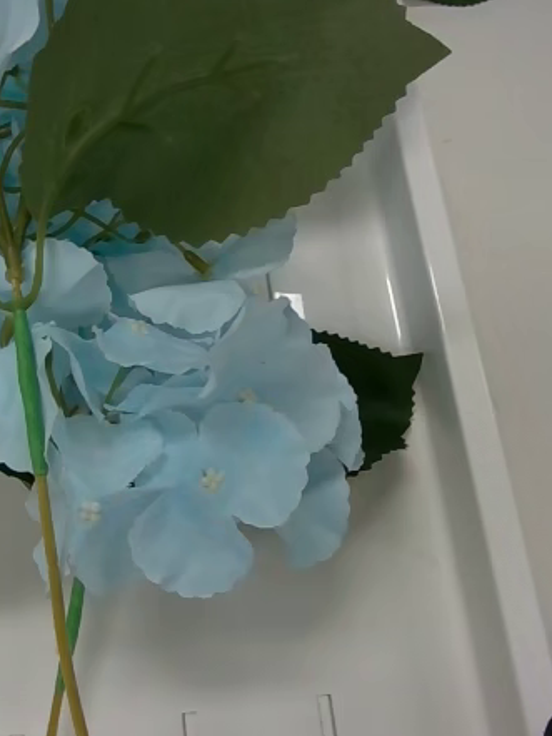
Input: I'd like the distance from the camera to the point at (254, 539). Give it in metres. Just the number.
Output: 0.238
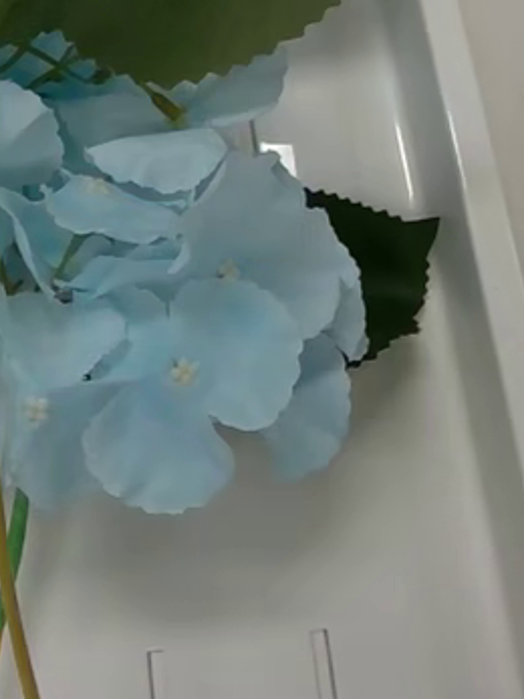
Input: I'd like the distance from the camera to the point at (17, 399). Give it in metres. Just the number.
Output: 0.172
